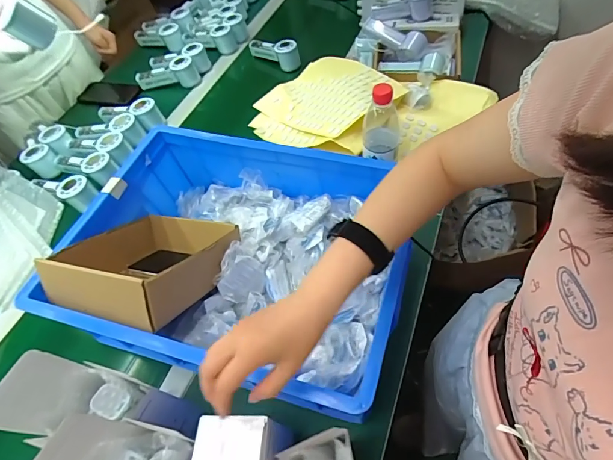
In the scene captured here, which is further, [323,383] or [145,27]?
[145,27]

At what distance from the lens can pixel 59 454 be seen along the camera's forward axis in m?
0.33

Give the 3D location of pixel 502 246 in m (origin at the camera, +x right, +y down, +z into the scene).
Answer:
(0.657, 0.055, 1.177)

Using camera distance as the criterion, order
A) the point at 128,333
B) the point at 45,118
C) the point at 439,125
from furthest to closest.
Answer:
the point at 45,118 > the point at 439,125 > the point at 128,333

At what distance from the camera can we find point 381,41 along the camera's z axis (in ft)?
2.83

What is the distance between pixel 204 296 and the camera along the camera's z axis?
55.0cm

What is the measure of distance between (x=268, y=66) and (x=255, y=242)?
2.034 feet

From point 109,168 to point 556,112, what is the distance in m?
0.81

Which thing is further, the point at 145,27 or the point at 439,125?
the point at 145,27

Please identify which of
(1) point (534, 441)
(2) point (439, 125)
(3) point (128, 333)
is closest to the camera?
(1) point (534, 441)

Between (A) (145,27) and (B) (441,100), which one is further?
(A) (145,27)

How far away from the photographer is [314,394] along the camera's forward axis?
15.25 inches

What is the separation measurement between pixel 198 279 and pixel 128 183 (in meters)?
0.23

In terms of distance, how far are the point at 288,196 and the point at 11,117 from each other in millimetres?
704

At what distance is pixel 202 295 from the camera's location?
1.781 ft

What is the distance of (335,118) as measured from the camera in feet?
2.24

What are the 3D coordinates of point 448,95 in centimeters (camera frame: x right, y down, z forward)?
(29.2, -27.6, 73.3)

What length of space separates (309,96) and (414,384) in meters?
0.95

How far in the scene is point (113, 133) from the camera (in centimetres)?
83.2

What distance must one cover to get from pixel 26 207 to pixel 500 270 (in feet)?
3.63

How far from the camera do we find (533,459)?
0.29 m

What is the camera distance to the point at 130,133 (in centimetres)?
85.0

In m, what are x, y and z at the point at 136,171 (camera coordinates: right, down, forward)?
(-0.278, -0.097, 0.642)
